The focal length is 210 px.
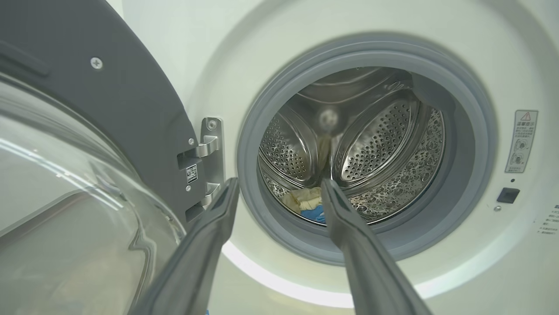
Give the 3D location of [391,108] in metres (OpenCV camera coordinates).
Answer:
(0.307, -0.119, 0.588)

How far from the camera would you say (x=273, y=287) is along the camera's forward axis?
0.37m

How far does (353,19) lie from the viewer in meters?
0.21

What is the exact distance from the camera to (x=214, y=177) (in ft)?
0.99

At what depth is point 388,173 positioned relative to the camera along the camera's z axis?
2.097 feet

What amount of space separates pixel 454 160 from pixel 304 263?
285 mm

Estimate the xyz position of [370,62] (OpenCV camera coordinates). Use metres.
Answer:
(0.098, -0.095, 0.228)

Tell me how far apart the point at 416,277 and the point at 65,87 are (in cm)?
49.4

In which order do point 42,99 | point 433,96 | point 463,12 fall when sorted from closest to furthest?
point 42,99 → point 463,12 → point 433,96

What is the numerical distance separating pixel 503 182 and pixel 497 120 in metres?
0.09

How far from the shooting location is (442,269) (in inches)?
13.30

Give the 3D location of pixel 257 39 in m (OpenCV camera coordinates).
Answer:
(-0.023, -0.118, 0.225)

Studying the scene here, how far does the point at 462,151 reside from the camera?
0.29 meters

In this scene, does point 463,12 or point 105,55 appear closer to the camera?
point 105,55

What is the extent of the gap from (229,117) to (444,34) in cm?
25.0

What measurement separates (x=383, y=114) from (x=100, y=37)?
615 millimetres

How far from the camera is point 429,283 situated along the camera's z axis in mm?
347

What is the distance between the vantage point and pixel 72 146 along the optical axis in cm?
12.1

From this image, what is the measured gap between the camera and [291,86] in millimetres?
244

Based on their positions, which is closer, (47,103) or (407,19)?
(47,103)

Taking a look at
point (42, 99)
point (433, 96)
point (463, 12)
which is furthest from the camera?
point (433, 96)

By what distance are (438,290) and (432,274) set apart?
0.03 metres

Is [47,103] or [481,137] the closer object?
[47,103]
